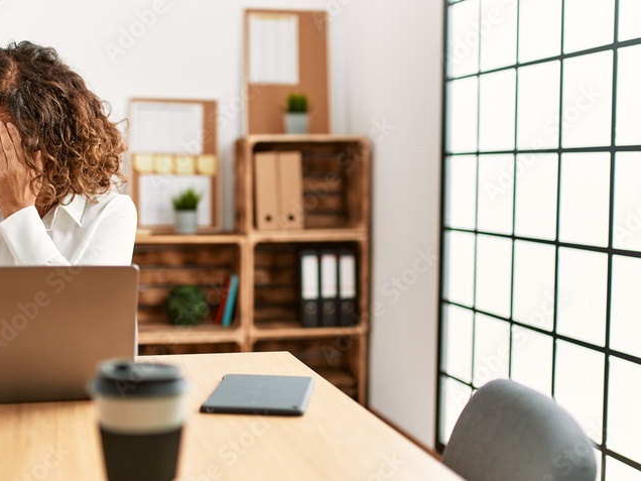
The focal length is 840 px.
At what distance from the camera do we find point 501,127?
306cm

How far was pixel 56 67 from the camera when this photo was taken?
6.62ft

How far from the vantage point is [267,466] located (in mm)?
1165

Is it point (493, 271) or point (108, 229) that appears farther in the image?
point (493, 271)

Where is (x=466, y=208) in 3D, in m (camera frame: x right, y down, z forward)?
(0.56, -0.13, 3.30)

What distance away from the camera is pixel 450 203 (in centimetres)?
342

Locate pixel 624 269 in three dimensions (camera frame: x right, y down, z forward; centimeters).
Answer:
(85, 8, 241)

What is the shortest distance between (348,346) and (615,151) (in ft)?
7.00

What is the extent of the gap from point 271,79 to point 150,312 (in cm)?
129

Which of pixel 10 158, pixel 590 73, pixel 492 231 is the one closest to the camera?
pixel 10 158

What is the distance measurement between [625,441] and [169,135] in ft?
8.08

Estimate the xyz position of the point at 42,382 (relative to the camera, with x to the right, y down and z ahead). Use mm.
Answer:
(-467, 239, 1384)

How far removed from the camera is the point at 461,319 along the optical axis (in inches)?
132

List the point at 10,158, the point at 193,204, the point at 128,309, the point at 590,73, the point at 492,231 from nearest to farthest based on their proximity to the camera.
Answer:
the point at 128,309 < the point at 10,158 < the point at 590,73 < the point at 492,231 < the point at 193,204

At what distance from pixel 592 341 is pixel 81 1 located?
2729 mm

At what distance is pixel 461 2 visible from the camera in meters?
3.31

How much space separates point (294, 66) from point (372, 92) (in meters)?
0.45

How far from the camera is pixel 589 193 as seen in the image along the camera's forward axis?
2.56 meters

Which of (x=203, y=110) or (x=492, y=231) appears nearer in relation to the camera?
(x=492, y=231)

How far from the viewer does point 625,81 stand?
7.86 ft

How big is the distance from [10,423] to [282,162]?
2.67m

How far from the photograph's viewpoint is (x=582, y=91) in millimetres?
2594
